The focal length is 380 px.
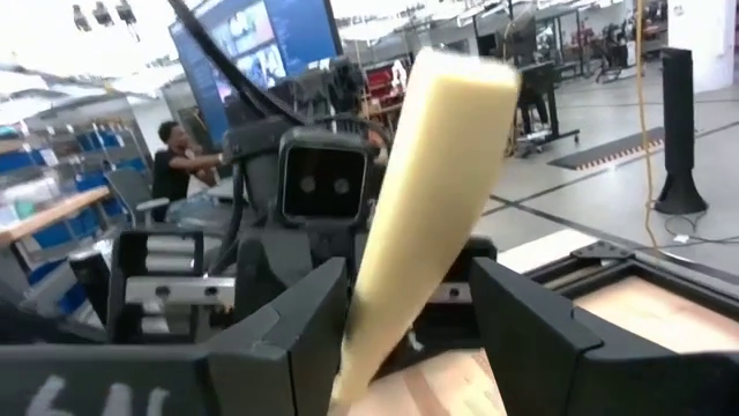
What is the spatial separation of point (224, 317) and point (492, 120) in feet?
0.53

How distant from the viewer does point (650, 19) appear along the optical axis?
5011mm

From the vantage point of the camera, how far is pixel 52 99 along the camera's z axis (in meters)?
4.42

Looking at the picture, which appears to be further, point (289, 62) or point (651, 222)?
point (651, 222)

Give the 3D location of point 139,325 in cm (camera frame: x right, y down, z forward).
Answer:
(-10.9, 5.3, 17.1)

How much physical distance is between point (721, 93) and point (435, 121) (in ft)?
19.84

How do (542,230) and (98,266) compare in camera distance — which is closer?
(98,266)

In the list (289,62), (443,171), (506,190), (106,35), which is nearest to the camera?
(443,171)

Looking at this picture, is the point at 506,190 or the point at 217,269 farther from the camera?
the point at 506,190

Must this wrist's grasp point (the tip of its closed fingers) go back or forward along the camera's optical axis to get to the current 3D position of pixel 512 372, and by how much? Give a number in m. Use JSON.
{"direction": "back", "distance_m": 0.029}

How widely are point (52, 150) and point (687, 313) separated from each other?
5940 mm

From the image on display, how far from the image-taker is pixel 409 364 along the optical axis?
471mm

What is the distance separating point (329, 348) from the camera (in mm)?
83

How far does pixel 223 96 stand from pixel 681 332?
122.7 cm

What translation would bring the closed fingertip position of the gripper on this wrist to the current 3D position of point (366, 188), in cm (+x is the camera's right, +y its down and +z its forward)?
(-1.5, -3.0, 9.9)

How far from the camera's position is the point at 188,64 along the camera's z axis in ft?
3.98

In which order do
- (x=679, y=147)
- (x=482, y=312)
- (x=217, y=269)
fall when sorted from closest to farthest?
1. (x=482, y=312)
2. (x=217, y=269)
3. (x=679, y=147)

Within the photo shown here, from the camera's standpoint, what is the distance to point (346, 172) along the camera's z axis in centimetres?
20.4

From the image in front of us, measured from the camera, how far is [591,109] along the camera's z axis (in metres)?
5.17

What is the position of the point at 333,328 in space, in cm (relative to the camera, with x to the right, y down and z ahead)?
(-1.0, 2.7, 8.5)

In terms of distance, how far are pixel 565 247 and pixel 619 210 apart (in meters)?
2.29

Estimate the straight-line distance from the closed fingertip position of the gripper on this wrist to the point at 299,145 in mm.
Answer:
112

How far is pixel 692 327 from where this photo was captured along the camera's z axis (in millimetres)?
415

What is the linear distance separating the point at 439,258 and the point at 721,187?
10.695ft

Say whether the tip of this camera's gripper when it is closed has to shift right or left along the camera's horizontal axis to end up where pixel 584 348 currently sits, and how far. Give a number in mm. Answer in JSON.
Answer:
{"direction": "right", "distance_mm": 22}

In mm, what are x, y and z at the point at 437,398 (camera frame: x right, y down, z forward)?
(69, 207, 412)

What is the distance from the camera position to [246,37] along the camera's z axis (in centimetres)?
100.3
